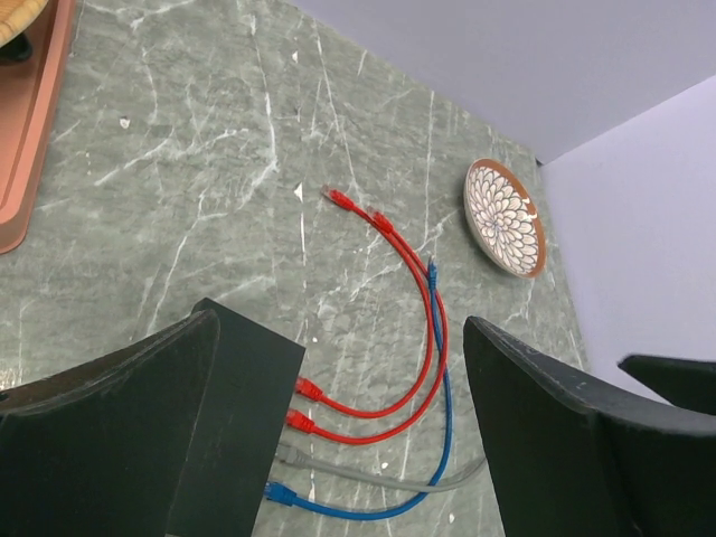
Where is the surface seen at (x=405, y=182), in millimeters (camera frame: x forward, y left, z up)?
(606, -68, 122)

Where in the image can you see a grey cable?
(289, 453)

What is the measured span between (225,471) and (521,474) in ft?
0.887

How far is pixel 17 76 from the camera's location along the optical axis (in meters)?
0.313

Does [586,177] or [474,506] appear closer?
[474,506]

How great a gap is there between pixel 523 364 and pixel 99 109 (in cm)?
40.2

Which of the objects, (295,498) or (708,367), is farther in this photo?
(295,498)

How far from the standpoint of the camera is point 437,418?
49.8 centimetres

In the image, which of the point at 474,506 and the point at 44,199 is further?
the point at 474,506

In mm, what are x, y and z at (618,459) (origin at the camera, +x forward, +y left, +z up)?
(61, -37, -26)

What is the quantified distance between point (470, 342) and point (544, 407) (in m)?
0.057

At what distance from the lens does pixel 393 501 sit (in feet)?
1.391

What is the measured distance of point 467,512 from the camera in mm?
479

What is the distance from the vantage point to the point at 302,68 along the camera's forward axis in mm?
548

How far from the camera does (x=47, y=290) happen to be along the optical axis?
0.301 meters

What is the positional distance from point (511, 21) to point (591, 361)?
0.589 meters

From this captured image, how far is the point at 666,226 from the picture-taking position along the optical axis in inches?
29.82

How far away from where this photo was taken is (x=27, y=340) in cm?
28.5
